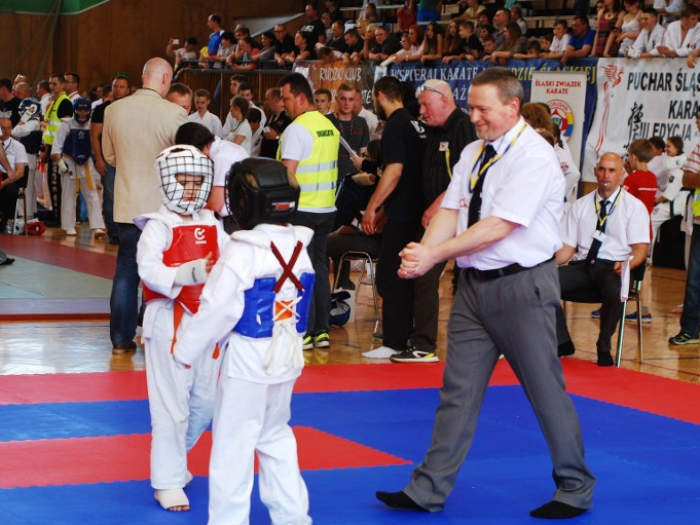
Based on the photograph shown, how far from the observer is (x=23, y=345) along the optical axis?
25.0ft

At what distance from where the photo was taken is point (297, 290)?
3896 millimetres

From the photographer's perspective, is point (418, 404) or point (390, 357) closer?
point (418, 404)

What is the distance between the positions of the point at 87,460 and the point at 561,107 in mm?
10523

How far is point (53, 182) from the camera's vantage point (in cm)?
1567

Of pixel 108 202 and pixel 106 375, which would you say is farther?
pixel 108 202

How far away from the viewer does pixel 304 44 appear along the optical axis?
1991 centimetres

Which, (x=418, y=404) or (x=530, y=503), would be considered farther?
(x=418, y=404)

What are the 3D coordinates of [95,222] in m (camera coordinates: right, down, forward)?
(-3.10, -0.49, 14.17)

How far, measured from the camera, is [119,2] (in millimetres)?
24250

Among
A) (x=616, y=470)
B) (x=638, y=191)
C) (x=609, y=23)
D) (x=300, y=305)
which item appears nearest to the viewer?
(x=300, y=305)

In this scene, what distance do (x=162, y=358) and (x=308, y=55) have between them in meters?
15.9

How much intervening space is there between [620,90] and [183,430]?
1054 cm

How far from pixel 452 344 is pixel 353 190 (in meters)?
4.79

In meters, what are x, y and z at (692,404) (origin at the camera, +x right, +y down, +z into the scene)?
(1.95, 0.81, 6.76)

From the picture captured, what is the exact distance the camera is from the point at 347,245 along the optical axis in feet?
29.7

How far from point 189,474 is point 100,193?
10.5 metres

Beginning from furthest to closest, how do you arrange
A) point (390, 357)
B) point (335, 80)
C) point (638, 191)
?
1. point (335, 80)
2. point (638, 191)
3. point (390, 357)

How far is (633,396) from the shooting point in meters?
6.94

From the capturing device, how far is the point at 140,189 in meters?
7.16

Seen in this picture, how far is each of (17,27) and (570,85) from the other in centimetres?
1353

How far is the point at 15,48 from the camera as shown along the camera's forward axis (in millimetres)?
23610

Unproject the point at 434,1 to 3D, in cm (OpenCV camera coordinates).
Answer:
(138, -428, 1925)
